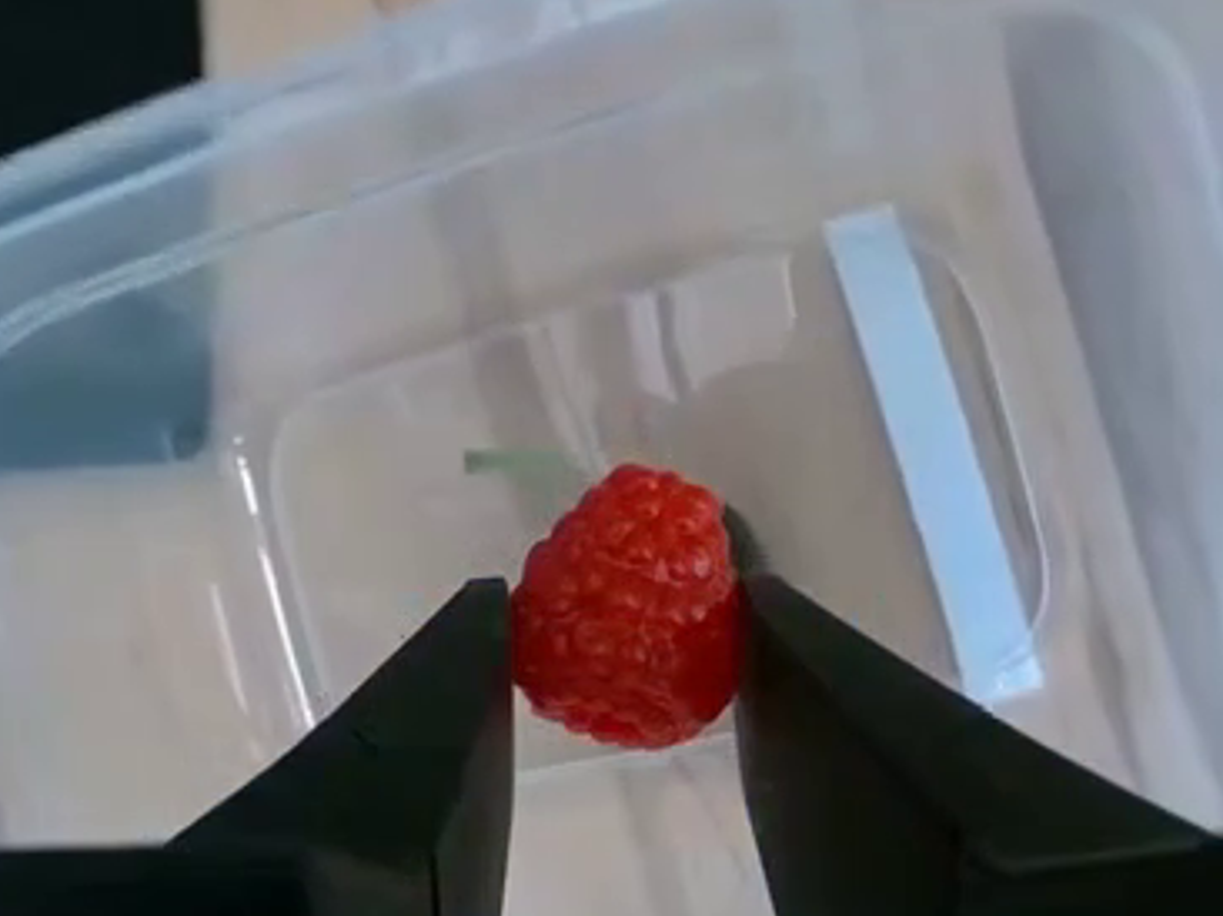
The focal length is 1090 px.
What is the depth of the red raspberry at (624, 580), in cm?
10.9
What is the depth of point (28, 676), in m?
0.217
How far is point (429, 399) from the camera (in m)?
0.198
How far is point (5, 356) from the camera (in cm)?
14.7
